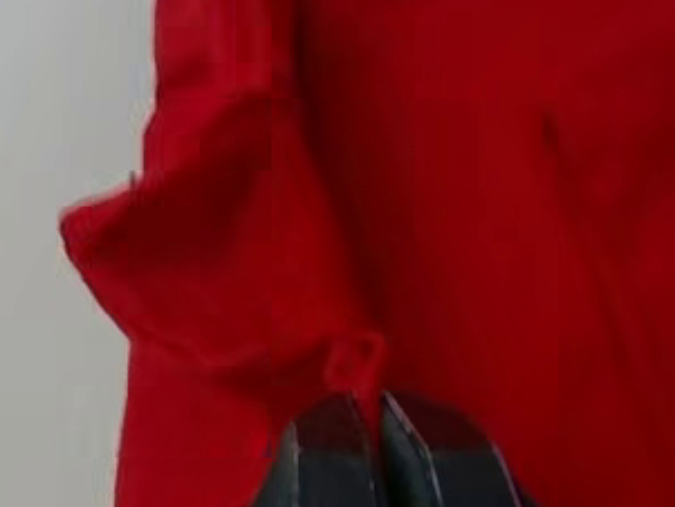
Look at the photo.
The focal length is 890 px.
**Which is closer to where the photo was taken from, the surface at (662, 418) or the surface at (133, 391)?
A: the surface at (662, 418) B: the surface at (133, 391)**
A

**Which is closer to where the photo was taken from, the surface at (247, 380) or the surface at (324, 187)?
A: the surface at (247, 380) B: the surface at (324, 187)**
A

**Estimate the distance between the camera and the surface at (655, 52).
A: 13.6 cm B: 6.4 cm**
A

**The surface at (420, 176) — depth?
A: 7.4 cm B: 31.8 cm C: 15.3 cm D: 66.1 cm**
C

**Compute the norm of the vector from the surface at (559, 50) to the surface at (655, 52). Measure in centimetres.**
1.7 cm

**The surface at (559, 50) closer than 7.9 cm to the lens?
A: No B: Yes**
A

